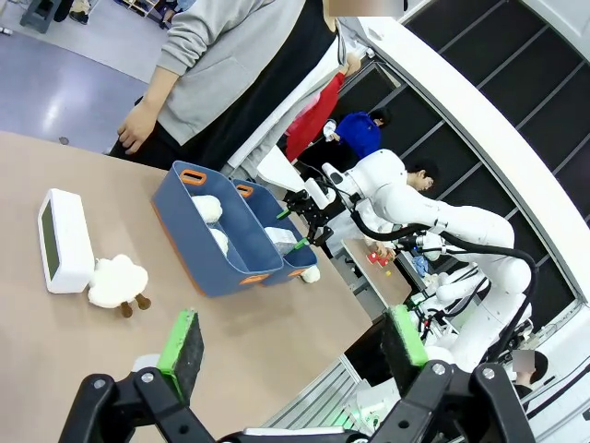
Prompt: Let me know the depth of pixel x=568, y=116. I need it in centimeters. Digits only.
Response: 299.6

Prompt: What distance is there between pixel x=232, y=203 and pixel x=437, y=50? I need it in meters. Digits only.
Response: 4.311

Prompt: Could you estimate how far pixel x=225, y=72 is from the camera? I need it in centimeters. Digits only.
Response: 75.8

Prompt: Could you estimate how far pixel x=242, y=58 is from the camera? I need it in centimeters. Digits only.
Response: 74.6

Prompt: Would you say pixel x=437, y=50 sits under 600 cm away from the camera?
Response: Yes.

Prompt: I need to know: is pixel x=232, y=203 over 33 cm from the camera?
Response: Yes.

